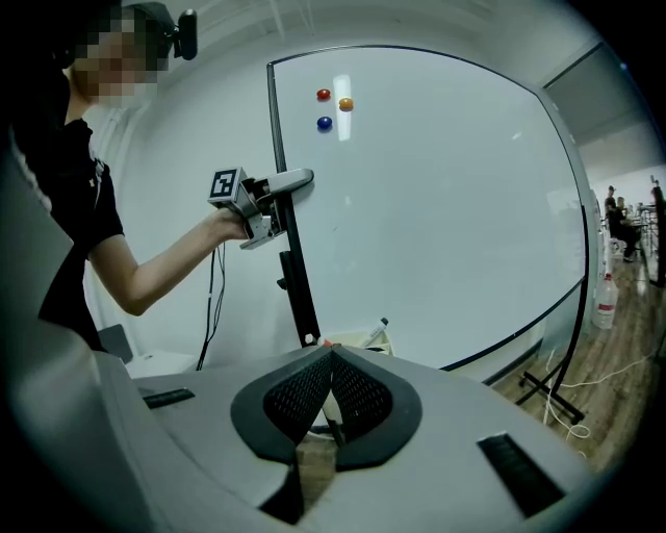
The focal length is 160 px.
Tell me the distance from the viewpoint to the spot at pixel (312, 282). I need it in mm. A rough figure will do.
273 millimeters.
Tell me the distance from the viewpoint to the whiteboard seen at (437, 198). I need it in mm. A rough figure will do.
252 millimeters.
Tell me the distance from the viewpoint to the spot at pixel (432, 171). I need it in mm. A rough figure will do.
249 millimeters.
